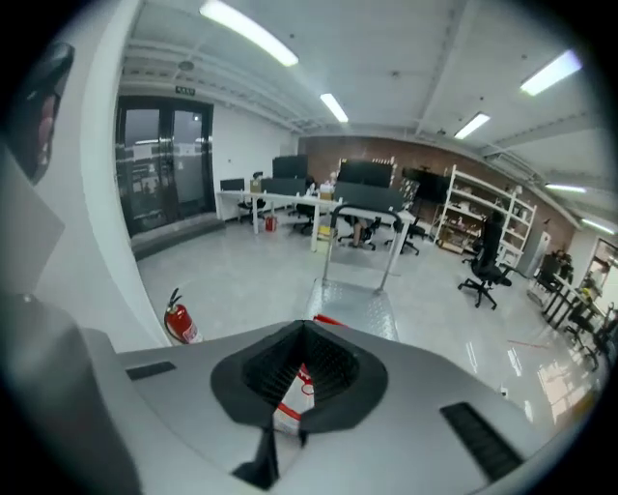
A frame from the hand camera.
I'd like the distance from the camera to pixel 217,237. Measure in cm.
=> Its depth is about 241.1 cm.
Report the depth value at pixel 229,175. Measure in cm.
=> 281.3 cm from the camera.
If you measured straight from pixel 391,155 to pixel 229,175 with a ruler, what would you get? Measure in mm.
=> About 4130 mm.
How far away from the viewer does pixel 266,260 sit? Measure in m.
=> That's 1.849 m.
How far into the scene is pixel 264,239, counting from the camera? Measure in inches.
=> 96.5 in from the camera.
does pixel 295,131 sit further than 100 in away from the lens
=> yes
